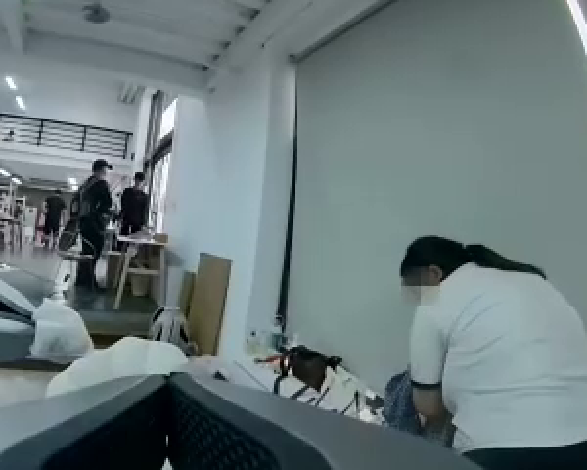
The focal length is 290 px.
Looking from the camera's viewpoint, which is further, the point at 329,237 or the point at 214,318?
the point at 214,318

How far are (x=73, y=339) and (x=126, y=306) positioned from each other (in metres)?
3.08

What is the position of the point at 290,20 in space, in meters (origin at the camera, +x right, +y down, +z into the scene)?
(0.084, -1.497, 1.907)

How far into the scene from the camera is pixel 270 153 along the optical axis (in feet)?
6.99

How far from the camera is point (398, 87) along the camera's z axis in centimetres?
157.0

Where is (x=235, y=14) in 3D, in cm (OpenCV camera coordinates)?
(-33.0, -178.2, 208.2)

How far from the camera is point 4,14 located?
118.2cm

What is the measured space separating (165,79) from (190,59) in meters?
0.35

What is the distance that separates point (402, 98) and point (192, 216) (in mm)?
2312

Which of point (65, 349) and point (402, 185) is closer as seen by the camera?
point (65, 349)

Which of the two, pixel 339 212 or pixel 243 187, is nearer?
pixel 339 212

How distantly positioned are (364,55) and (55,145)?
4887mm

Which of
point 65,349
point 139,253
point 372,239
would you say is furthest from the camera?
point 139,253

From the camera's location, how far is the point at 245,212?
224.7 cm

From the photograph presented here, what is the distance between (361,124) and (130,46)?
2302 mm

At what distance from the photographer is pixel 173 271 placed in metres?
2.98

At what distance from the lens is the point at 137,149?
4.48 m

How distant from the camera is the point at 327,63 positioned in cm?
199.2

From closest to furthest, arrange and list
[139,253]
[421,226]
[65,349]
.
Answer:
1. [65,349]
2. [421,226]
3. [139,253]

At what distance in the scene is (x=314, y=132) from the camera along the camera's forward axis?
81.80 inches

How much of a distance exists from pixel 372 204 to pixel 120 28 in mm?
2516

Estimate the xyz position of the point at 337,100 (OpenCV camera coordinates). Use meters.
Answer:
(0.319, -0.851, 1.922)

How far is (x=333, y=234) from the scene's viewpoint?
1882mm
